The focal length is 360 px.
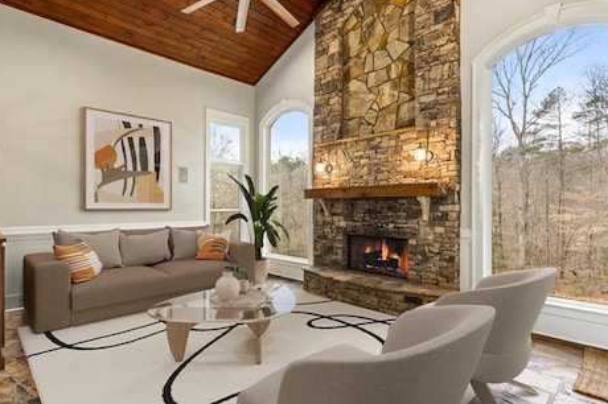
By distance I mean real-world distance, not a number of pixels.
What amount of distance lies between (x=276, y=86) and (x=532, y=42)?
3686 mm

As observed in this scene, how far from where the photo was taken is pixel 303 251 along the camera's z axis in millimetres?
5874

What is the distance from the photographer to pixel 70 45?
4.39 metres

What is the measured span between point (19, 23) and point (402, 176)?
4.88m

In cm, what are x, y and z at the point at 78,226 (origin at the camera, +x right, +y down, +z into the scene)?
(-292, 32, 442)

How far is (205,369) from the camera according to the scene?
2.59 meters

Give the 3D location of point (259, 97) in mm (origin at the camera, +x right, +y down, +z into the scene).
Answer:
(-831, -1902, 6512)

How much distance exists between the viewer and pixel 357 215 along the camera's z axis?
195 inches

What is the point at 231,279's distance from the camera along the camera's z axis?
2890 mm

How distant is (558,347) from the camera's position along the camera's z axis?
3.31m

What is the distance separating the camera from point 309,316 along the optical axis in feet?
12.9

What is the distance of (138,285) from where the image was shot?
368 centimetres

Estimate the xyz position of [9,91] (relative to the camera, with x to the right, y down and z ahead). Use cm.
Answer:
(-340, -127, 393)

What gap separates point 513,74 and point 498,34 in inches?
17.3

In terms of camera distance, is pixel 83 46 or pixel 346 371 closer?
pixel 346 371

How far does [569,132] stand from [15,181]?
5924mm

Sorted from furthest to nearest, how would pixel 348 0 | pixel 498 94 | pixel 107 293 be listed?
pixel 348 0 → pixel 498 94 → pixel 107 293

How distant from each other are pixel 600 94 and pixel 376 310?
9.86ft

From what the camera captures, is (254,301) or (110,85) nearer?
(254,301)

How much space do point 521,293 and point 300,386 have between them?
1442mm

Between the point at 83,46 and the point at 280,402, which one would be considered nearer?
the point at 280,402

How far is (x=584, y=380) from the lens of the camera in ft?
8.75

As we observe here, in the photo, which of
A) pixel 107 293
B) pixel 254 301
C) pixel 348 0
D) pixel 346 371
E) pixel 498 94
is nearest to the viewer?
pixel 346 371
